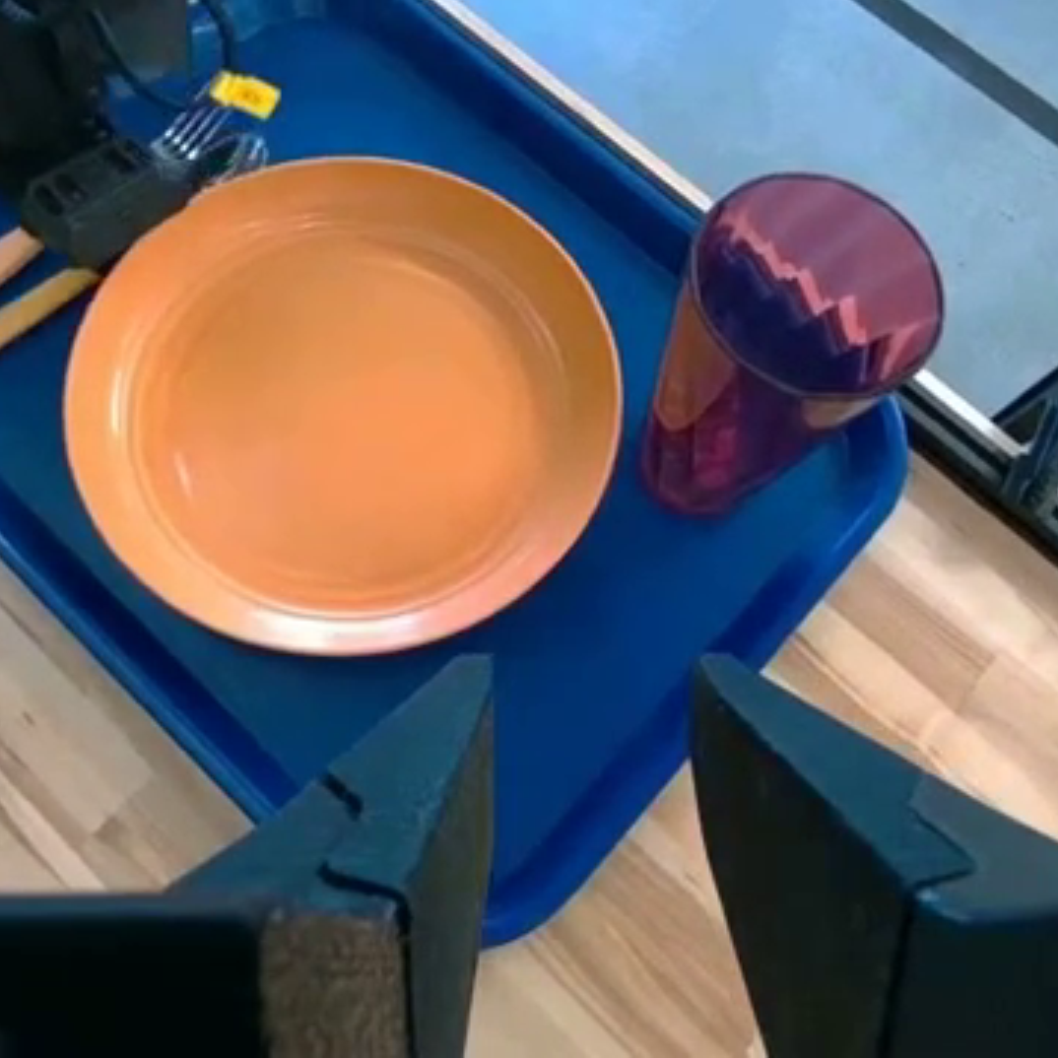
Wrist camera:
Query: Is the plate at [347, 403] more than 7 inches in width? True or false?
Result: True.
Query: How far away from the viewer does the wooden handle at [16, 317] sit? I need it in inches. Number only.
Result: 18.3
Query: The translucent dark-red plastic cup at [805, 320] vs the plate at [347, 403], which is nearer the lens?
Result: translucent dark-red plastic cup
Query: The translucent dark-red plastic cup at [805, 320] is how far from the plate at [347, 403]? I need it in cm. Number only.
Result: 22.5
